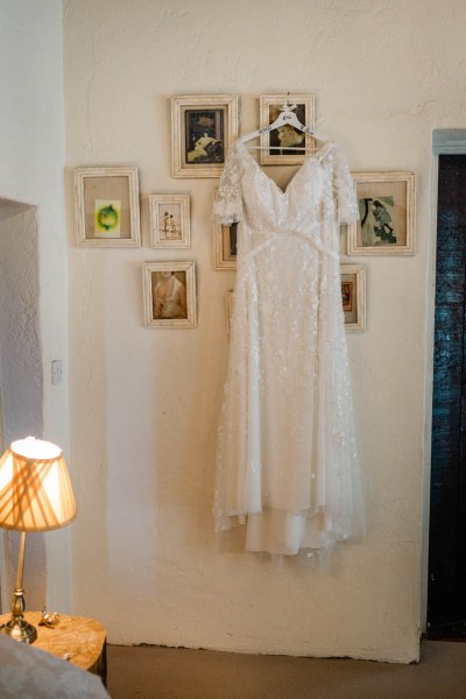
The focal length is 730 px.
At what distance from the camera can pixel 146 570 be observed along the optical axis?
123 inches

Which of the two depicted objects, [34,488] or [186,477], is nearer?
[34,488]

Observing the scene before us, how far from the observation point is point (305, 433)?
2805mm

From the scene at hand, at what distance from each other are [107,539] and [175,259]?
1234mm

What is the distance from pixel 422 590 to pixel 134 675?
52.4 inches

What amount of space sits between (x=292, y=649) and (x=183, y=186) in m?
1.99

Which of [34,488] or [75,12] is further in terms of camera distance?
[75,12]

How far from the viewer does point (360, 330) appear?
294cm

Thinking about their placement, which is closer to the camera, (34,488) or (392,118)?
(34,488)

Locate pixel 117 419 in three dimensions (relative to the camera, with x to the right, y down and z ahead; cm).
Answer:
(-49, 30, 307)

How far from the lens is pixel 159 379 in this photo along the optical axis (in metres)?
3.04

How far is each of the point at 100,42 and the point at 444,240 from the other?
1.66 meters

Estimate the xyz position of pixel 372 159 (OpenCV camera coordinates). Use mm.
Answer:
(551, -754, 2877)

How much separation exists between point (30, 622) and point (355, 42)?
2.41 meters

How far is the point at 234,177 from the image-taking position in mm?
2809

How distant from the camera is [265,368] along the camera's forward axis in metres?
2.85

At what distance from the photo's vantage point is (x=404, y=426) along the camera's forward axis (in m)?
2.97

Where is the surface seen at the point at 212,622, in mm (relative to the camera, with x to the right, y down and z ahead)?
(-87, 1169, 3107)

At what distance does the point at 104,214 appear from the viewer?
2.98 m

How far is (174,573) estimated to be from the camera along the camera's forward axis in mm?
3107

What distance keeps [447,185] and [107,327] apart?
158 centimetres
